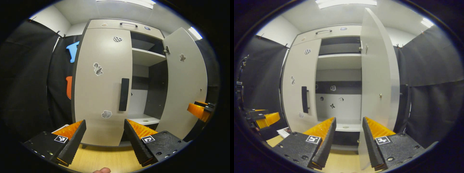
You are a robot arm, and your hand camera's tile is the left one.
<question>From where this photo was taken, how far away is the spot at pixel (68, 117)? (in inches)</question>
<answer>The camera is 27.5in from the spot at pixel (68, 117).</answer>
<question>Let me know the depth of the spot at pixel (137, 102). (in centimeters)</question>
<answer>Its depth is about 65.4cm.</answer>
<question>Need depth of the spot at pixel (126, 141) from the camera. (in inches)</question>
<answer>The camera is 17.9in from the spot at pixel (126, 141).</answer>
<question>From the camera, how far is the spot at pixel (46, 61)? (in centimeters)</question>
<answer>The depth is 52.4cm.</answer>
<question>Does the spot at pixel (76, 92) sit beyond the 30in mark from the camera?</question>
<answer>no</answer>
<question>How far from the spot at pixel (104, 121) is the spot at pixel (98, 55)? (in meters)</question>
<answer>Around 0.350m.</answer>
